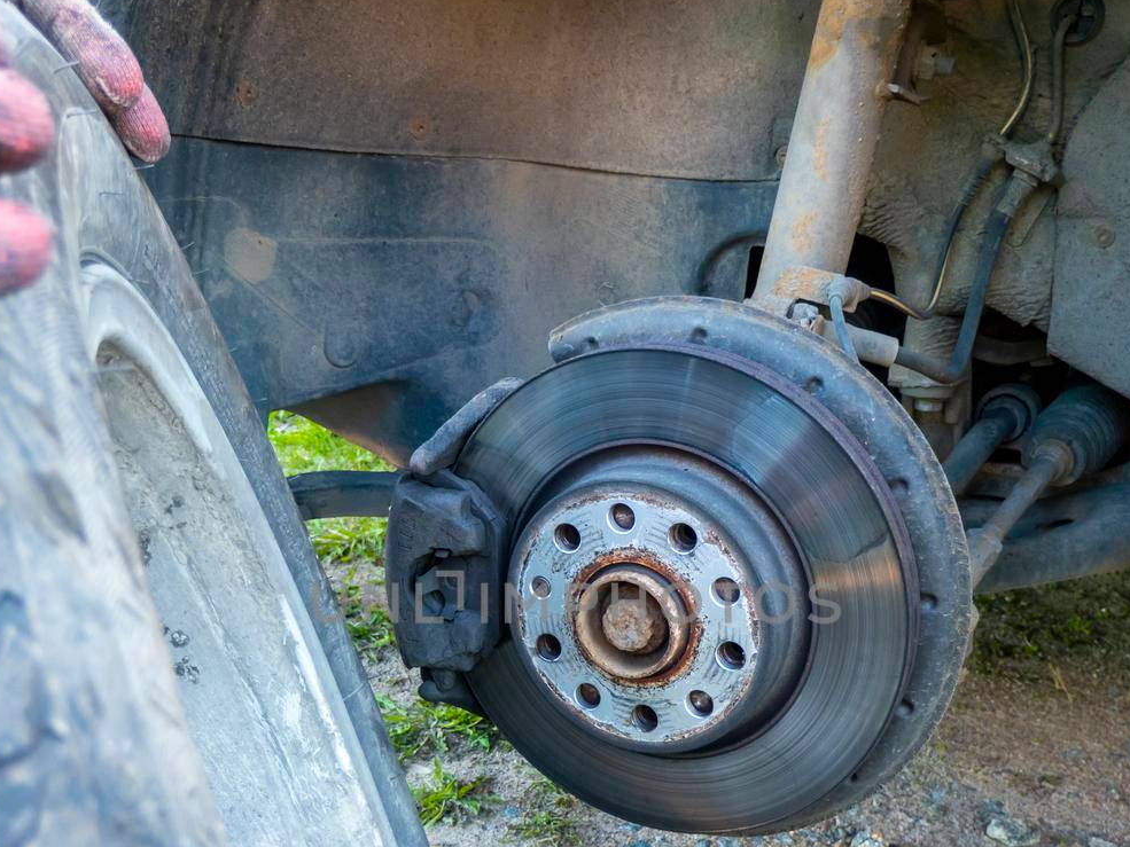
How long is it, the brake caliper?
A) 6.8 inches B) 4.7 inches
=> A
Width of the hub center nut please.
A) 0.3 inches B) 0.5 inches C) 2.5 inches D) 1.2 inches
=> C
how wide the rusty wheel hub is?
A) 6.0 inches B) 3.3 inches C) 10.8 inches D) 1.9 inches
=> A
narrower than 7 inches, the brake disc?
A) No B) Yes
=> A
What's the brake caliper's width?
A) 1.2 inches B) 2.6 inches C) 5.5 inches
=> B
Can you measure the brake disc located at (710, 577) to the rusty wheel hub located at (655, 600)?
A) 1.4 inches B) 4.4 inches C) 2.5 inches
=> A
